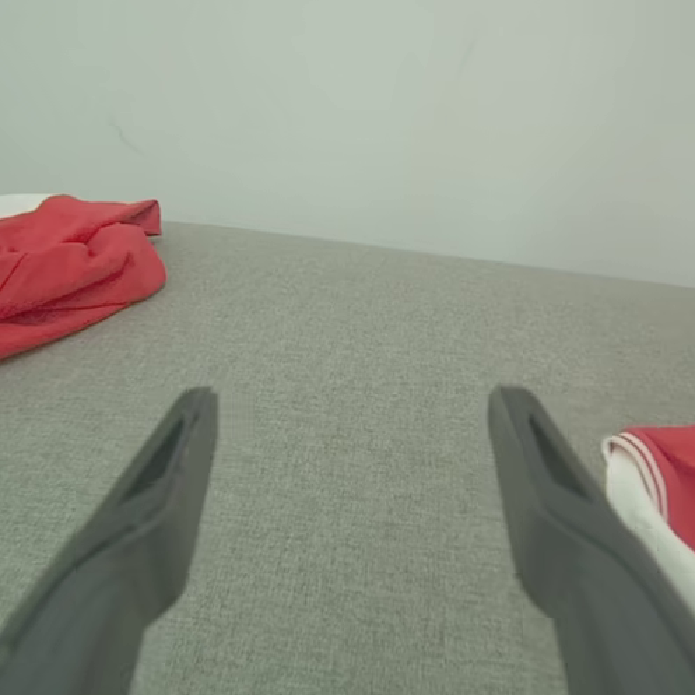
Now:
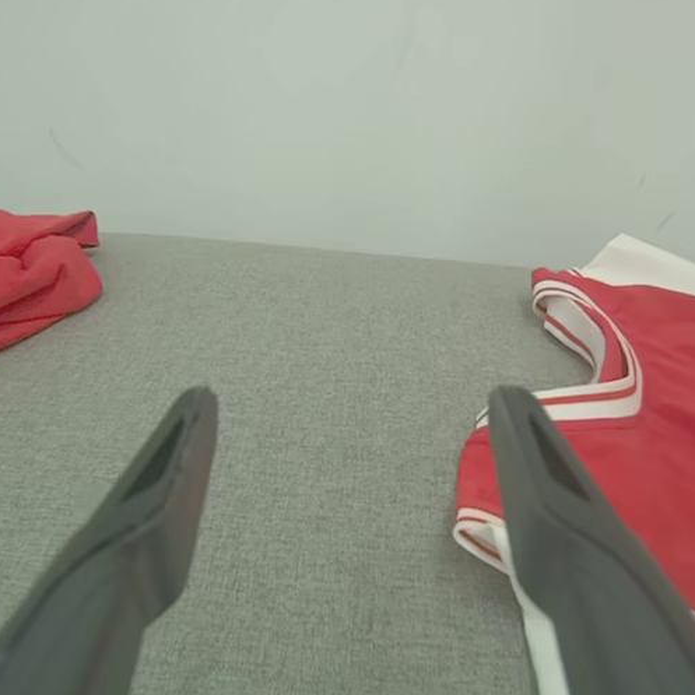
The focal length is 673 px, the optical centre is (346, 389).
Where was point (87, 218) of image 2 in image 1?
[151, 207]
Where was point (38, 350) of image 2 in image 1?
[103, 337]
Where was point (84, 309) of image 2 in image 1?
[149, 298]
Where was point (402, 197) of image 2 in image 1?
[460, 197]
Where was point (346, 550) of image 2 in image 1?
[415, 559]
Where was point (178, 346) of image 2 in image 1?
[241, 340]
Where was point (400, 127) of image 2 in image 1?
[463, 126]
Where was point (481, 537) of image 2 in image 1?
hidden
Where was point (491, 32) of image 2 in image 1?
[563, 32]
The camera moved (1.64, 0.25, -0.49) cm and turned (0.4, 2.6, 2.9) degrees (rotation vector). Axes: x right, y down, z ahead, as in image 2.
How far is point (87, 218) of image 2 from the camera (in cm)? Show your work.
Same point in image 1: (151, 207)
Lens distortion: small
Corrected for the turn = (151, 207) rotated by (-0.4, -2.6, -2.9) degrees = (109, 220)
Shift in x = 109 - 87 = 22 px
Pixels from centre = 109 - 346 = -237 px
Depth = (focal length * move right - pixels from centre * move ahead) / shift = (673 * 1.64 - (-237) * (-0.49)) / 22 = (1103.72 - 116.13) / 22 = 987.59 / 22 = 44.9 cm
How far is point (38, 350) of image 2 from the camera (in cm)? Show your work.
Same point in image 1: (103, 337)
Lens distortion: small
Corrected for the turn = (103, 337) rotated by (-0.4, -2.6, -2.9) degrees = (66, 354)
Shift in x = 66 - 38 = 28 px
Pixels from centre = 66 - 346 = -280 px
Depth = (focal length * move right - pixels from centre * move ahead) / shift = (673 * 1.64 - (-280) * (-0.49)) / 28 = (1103.72 - 137.2) / 28 = 966.52 / 28 = 34.5 cm
